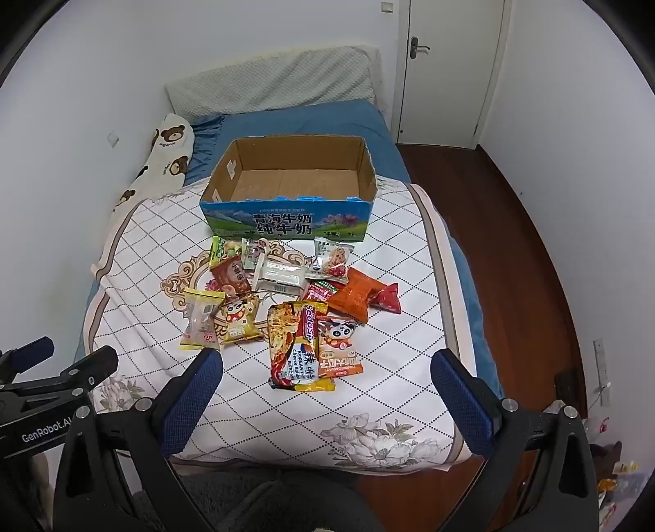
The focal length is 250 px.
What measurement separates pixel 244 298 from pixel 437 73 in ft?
6.648

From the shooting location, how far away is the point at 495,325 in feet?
3.802

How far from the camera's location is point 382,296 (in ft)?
1.498

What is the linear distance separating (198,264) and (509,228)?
188.0 cm

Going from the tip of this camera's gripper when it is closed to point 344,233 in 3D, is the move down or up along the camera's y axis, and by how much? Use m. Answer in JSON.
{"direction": "up", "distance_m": 0.129}

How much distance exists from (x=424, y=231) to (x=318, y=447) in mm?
497

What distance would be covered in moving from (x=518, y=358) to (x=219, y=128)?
7.730 ft

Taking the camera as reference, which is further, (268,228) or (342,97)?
(342,97)

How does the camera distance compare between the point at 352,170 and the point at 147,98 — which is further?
the point at 147,98

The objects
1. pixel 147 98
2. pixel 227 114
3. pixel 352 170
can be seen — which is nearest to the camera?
pixel 352 170

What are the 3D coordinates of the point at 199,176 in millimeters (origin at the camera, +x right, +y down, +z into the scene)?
(-699, -558, 1191)

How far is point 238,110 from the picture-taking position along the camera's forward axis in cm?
147.7

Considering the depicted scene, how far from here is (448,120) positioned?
166.8cm

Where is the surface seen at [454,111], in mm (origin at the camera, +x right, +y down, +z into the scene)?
(1071, -1396, 1575)

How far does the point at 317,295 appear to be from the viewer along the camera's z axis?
0.499 m

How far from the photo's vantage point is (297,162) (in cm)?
62.3

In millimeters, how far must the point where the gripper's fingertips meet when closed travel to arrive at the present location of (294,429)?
324

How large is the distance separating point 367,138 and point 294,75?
744 mm

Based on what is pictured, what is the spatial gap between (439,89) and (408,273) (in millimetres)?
1863

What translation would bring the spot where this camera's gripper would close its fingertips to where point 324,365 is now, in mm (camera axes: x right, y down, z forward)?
(-5, 116, 294)

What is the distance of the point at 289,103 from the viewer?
148.1cm

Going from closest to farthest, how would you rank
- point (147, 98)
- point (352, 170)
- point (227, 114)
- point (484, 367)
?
point (484, 367) → point (352, 170) → point (147, 98) → point (227, 114)

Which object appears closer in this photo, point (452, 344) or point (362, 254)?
point (452, 344)

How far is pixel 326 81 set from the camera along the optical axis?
1.347m

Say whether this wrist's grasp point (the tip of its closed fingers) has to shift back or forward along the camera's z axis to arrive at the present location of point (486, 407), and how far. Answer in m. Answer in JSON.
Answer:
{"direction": "back", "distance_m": 0.064}

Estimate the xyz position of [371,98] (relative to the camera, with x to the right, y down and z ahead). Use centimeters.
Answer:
(32.1, -129.5, 147.7)

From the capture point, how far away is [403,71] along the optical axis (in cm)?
131.3
